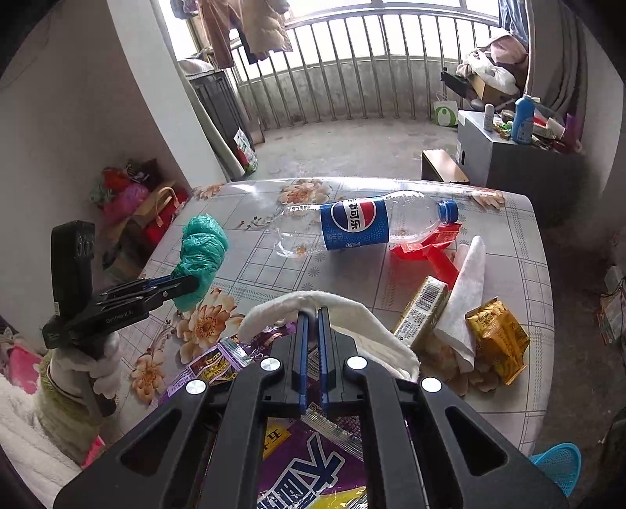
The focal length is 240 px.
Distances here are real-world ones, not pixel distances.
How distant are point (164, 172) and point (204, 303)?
119.0 cm

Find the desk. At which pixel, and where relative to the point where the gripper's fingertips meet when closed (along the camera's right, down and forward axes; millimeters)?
(274, 251), offset (-54, -48, 224)

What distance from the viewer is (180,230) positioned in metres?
0.469

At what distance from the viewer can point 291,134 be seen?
2011mm

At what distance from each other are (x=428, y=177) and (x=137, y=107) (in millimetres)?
1499

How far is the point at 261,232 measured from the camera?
390 mm

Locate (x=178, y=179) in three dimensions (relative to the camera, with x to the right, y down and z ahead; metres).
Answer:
(-0.744, -0.445, 1.156)

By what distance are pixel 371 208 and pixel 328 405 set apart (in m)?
0.238

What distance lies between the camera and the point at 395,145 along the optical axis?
4.811 ft

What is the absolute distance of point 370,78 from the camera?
160.8 centimetres

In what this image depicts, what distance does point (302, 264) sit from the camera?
12.75 inches

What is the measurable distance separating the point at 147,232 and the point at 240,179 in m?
0.778

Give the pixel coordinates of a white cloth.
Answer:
(332, 314)

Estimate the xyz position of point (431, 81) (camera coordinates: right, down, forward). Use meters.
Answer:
(1.020, -1.500, 1.424)

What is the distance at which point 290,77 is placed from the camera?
69.92 inches

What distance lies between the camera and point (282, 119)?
2.165 meters

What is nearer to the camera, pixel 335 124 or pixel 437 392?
pixel 437 392

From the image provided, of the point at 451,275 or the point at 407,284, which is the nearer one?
the point at 451,275

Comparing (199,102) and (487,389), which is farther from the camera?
(199,102)
